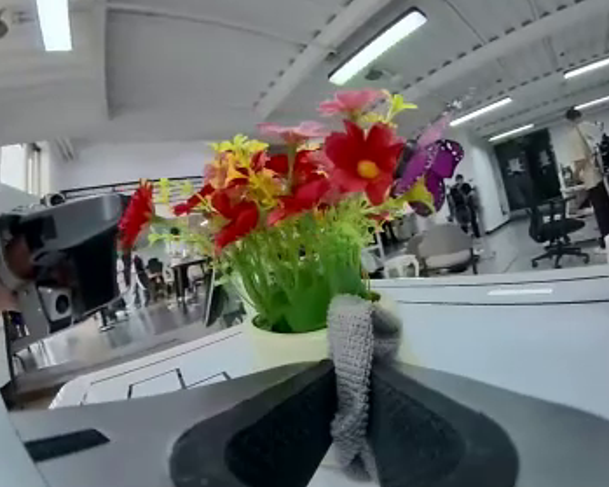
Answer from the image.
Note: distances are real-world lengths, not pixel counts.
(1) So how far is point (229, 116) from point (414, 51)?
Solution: 2.7 metres
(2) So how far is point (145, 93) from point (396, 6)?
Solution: 2.9 metres
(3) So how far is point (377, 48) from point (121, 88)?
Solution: 2.7 metres
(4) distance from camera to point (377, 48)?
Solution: 2.1 metres
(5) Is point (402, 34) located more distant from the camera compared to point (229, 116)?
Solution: Nope
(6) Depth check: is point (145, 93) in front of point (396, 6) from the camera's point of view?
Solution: Nope
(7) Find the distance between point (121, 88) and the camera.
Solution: 2.4 metres
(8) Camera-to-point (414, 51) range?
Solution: 2.6 metres
